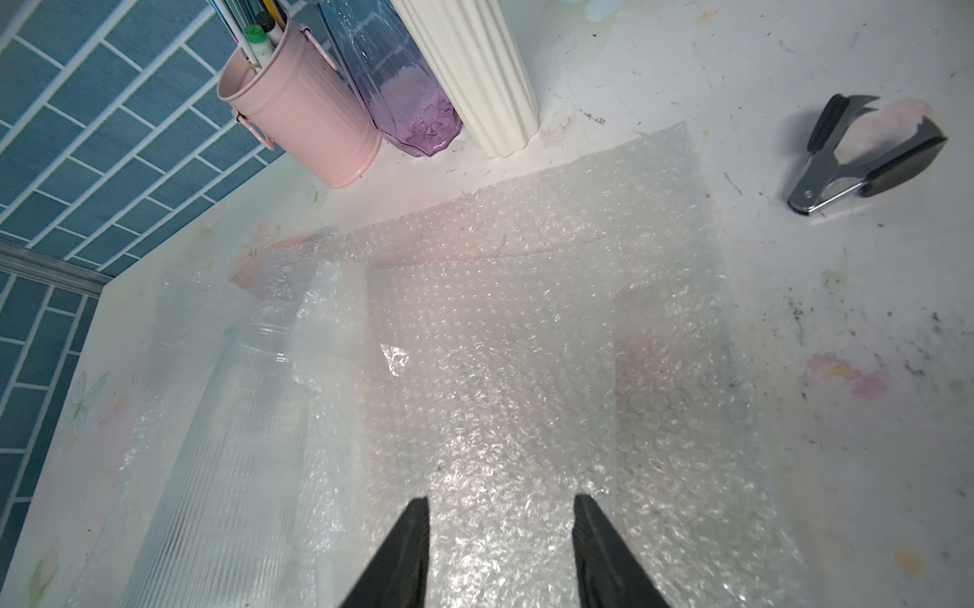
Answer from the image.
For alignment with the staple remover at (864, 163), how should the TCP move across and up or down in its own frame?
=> right 19.9 cm, up 7.4 cm
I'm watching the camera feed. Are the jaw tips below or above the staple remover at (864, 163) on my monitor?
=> below
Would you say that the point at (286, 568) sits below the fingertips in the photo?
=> yes
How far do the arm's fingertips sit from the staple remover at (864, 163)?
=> roughly 25.3 cm
